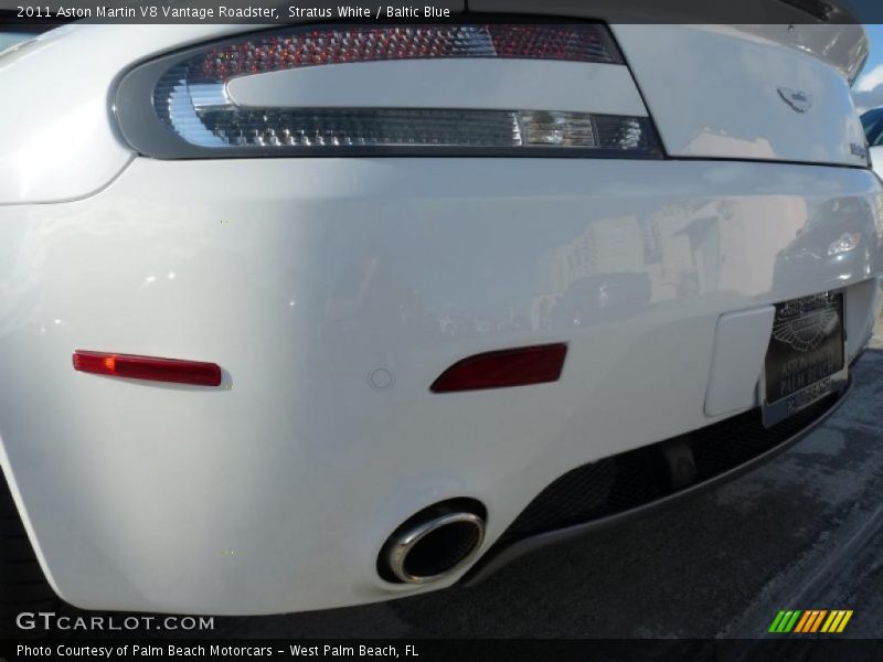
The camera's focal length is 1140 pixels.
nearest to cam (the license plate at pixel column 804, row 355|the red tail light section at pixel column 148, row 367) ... red tail light section
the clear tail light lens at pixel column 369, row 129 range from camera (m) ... 1.115
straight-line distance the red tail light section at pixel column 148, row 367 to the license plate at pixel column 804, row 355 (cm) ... 82.6
